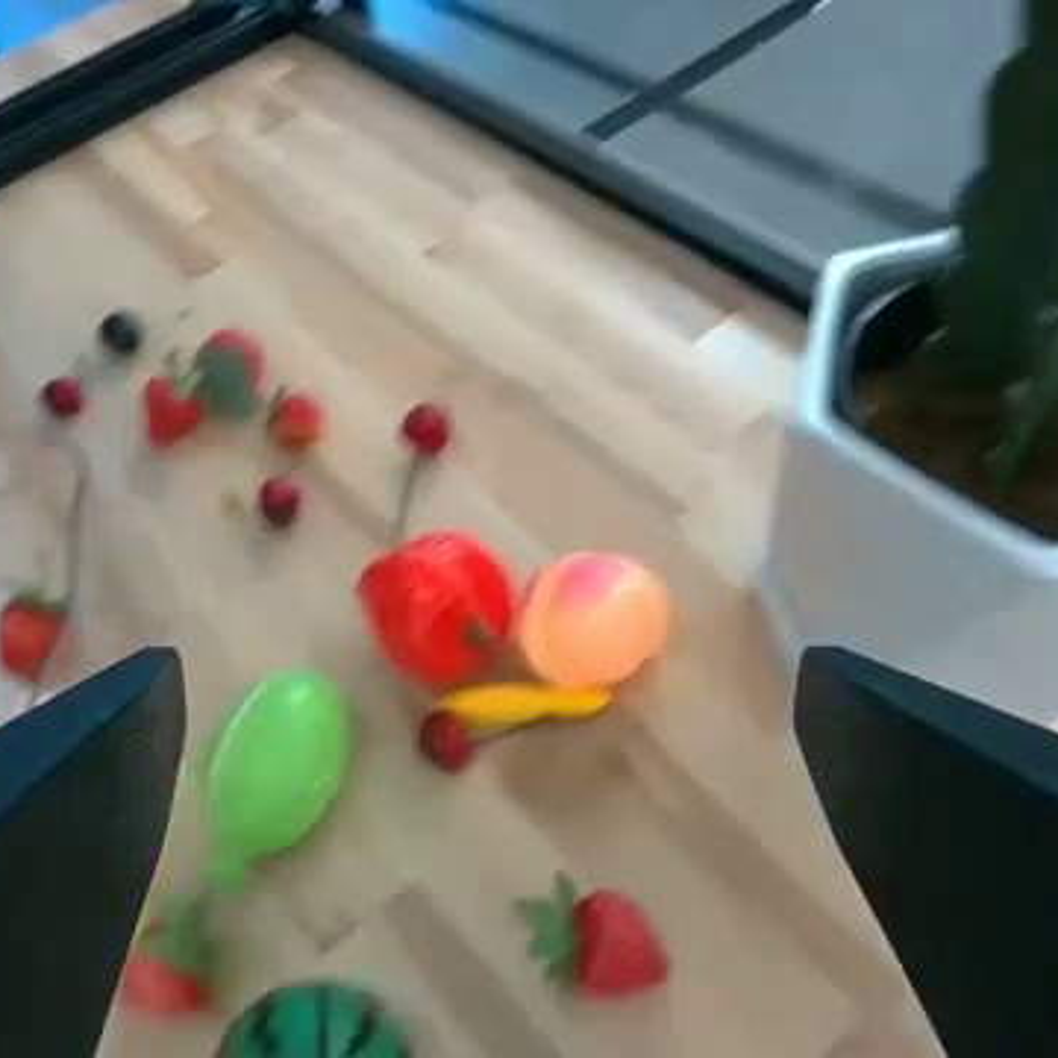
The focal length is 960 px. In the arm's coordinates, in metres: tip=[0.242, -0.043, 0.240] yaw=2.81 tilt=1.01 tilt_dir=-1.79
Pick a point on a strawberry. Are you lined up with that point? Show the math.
Strawberry: at (592, 930)
Where the gripper would land if lowered vertically: (600, 1038)
Offset right in the picture ~ 0.001 m
Offset up in the picture ~ 0.028 m
Picture right, in the arm's axes = (cos(yaw), sin(yaw)) = (cos(2.81), sin(2.81)) = (-0.946, 0.326)
Picture up, in the arm's axes = (-sin(yaw), cos(yaw)) = (-0.326, -0.946)
Move = offset right * picture right + offset up * picture up = 0.001 * (-0.946, 0.326) + 0.028 * (-0.326, -0.946) = (-0.010, -0.026) m
New position = tip + move = (0.242, -0.043) + (-0.010, -0.026) = (0.232, -0.069) m
Length of the move = sqrt((-0.010)**2 + (-0.026)**2) = 0.028 m
Lined up (within 0.02 m)? 0.028 >= 0.02, so no
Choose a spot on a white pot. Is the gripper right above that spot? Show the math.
White pot: at (906, 577)
Where the gripper would land if lowered vertically: (600, 1038)
Offset right in the picture ~ 0.101 m
Offset up in the picture ~ 0.100 m
Picture right, in the arm's axes = (cos(yaw), sin(yaw)) = (cos(2.81), sin(2.81)) = (-0.946, 0.326)
Picture up, in the arm's axes = (-sin(yaw), cos(yaw)) = (-0.326, -0.946)
Move = offset right * picture right + offset up * picture up = 0.101 * (-0.946, 0.326) + 0.100 * (-0.326, -0.946) = (-0.128, -0.062) m
New position = tip + move = (0.242, -0.043) + (-0.128, -0.062) = (0.114, -0.105) m
Length of the move = sqrt((-0.128)**2 + (-0.062)**2) = 0.142 m
Lined up (within 0.02 m)? 0.142 >= 0.02, so no
